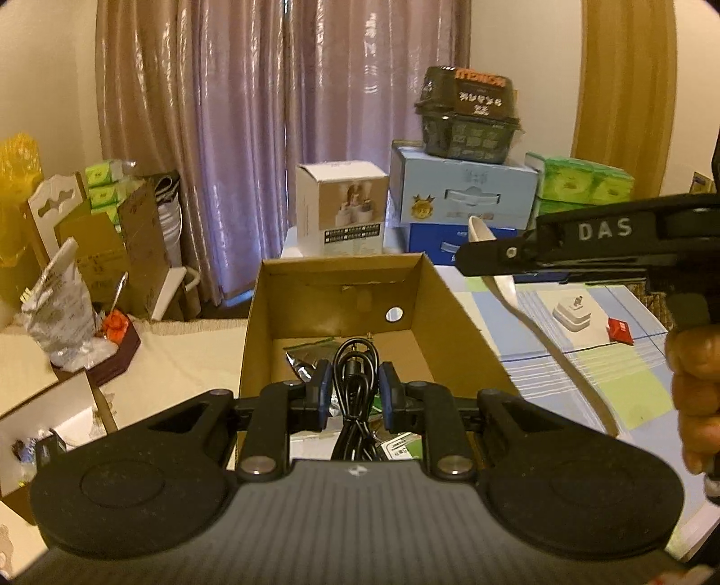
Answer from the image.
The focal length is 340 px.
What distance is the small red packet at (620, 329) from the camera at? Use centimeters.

approximately 46.3 cm

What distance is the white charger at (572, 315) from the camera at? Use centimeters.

approximately 49.5 cm

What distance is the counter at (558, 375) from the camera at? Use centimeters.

approximately 41.7 cm

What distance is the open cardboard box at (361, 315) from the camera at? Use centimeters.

approximately 46.3 cm

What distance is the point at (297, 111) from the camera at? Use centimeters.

approximately 132.0 cm

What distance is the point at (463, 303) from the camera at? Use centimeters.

approximately 56.7 cm

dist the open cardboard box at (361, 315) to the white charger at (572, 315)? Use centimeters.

approximately 37.0 cm

